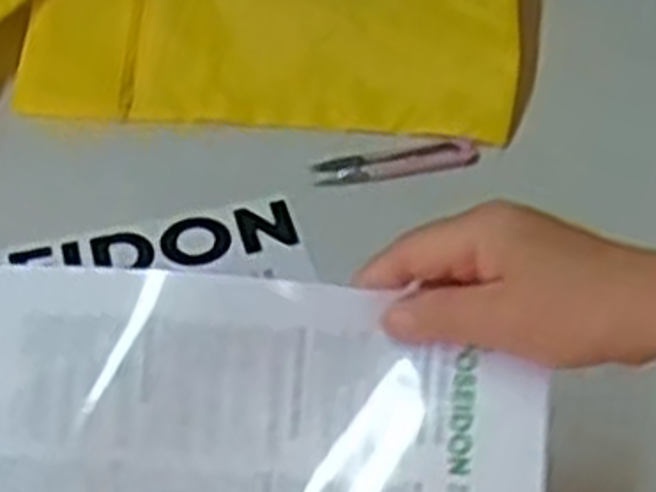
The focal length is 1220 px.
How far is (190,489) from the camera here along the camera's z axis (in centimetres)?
48.4

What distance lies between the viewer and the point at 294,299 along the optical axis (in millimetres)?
490

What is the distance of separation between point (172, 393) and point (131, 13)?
1.374ft

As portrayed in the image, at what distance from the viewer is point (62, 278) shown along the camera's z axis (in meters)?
0.506

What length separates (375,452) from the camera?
1.564ft

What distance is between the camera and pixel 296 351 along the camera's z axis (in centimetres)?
49.1

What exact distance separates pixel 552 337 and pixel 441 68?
0.357 metres

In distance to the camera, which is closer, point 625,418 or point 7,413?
point 7,413

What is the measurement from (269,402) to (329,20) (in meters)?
0.389

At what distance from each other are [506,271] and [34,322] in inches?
7.65

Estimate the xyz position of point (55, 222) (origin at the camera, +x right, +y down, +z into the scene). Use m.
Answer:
(-0.162, -0.014, 0.727)

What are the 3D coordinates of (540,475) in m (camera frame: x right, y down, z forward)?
(0.082, 0.088, 0.468)

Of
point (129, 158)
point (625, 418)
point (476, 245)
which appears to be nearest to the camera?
point (476, 245)

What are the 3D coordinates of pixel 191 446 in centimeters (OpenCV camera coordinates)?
(-5.5, 8.0, 48.5)

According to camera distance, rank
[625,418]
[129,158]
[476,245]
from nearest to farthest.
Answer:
1. [476,245]
2. [625,418]
3. [129,158]

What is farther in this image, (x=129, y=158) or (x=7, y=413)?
(x=129, y=158)

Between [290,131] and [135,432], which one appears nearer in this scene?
[135,432]

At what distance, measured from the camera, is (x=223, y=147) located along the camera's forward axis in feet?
2.513

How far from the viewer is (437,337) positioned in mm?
479

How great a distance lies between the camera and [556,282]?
1.491ft

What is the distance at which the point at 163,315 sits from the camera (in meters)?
0.488

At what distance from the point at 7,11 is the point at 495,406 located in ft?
1.607

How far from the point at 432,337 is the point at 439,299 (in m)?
0.016
